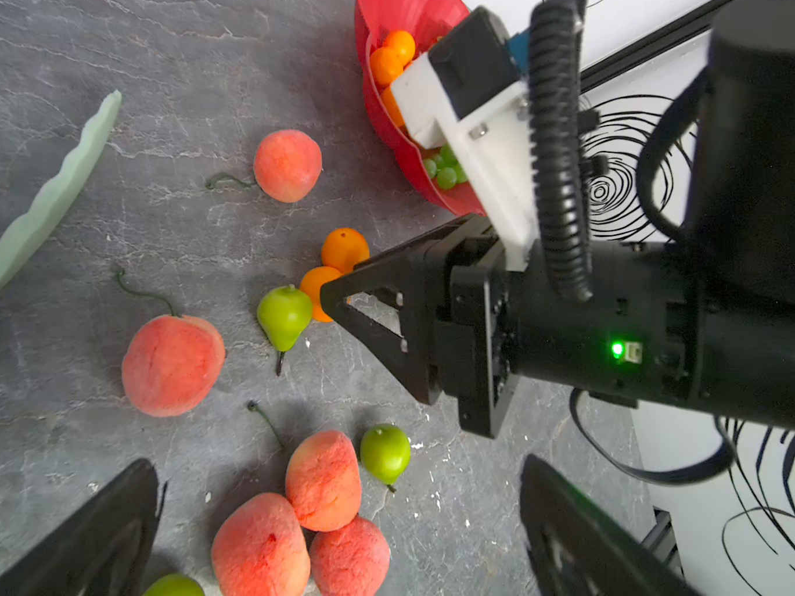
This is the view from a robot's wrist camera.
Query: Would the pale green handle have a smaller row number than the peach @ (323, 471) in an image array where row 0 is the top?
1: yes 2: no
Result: 1
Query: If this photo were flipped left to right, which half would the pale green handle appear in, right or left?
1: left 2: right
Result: 2
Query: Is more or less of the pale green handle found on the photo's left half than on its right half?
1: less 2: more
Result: 2
